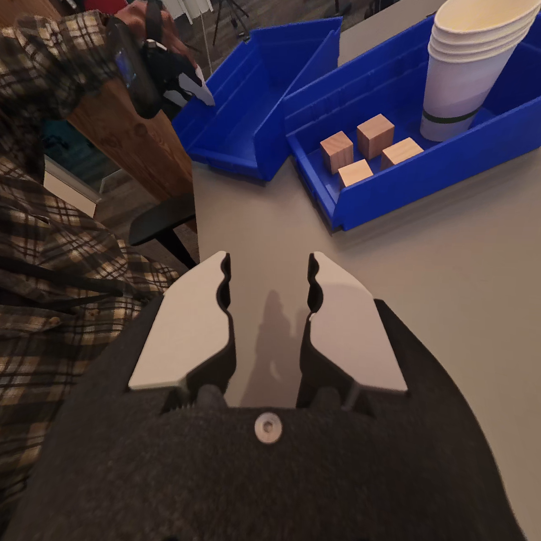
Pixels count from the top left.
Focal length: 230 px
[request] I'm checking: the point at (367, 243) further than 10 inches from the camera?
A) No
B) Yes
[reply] B
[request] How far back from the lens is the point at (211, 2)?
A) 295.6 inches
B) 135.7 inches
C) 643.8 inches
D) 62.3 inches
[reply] B
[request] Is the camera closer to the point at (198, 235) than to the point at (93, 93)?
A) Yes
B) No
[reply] A
